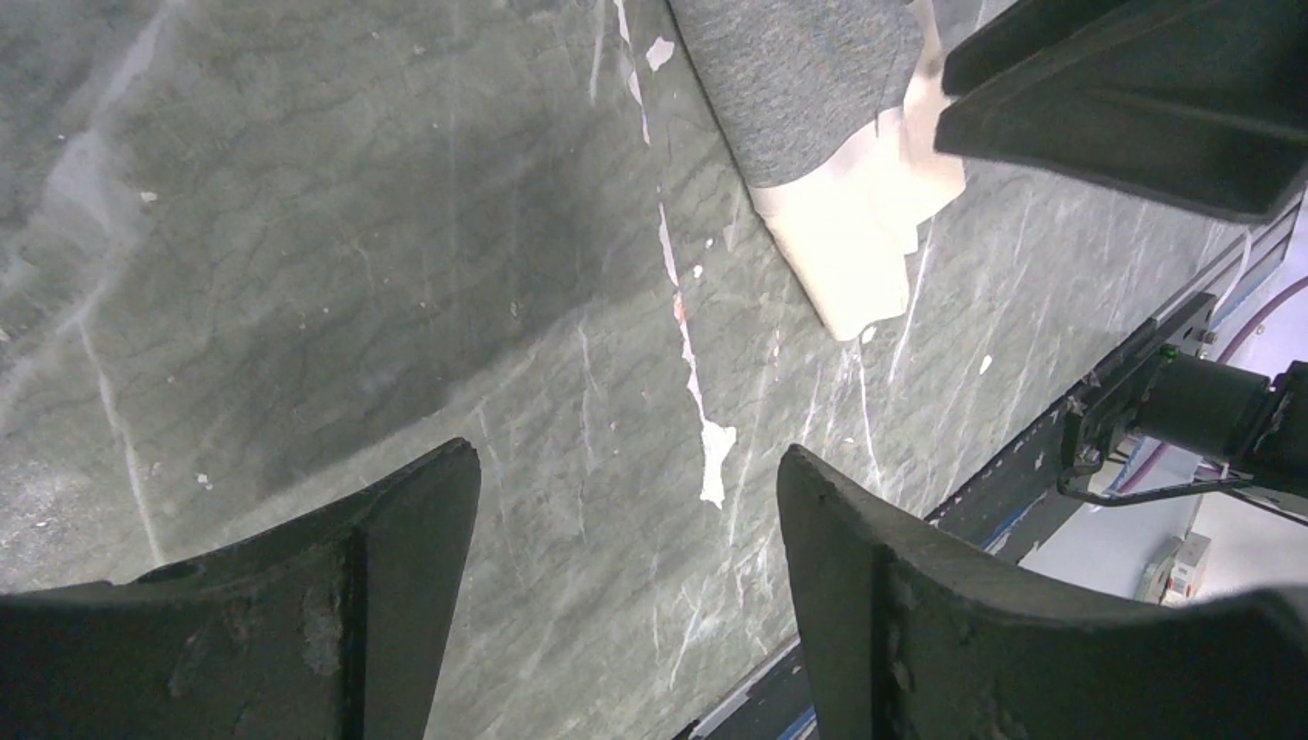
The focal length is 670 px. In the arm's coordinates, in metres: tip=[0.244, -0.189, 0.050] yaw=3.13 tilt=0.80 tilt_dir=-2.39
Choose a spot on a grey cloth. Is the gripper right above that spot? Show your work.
Grey cloth: pixel (801, 62)
Going straight down, the gripper lands at: (538, 394)
Error right in the picture ~ 0.068 m
Error up in the picture ~ 0.084 m
Picture right, in the arm's axes = (cos(yaw), sin(yaw)) = (cos(3.13), sin(3.13)) = (-1.000, 0.012)
Picture up, in the arm's axes = (-sin(yaw), cos(yaw)) = (-0.012, -1.000)
Move = error right * picture right + error up * picture up = 0.068 * (-1.000, 0.012) + 0.084 * (-0.012, -1.000) = (-0.069, -0.083) m
New position = tip + move = (0.244, -0.189) + (-0.069, -0.083) = (0.175, -0.272) m
Length of the move = sqrt((-0.069)**2 + (-0.083)**2) = 0.108 m
Lined up (within 0.02 m)? 0.108 >= 0.02, so no
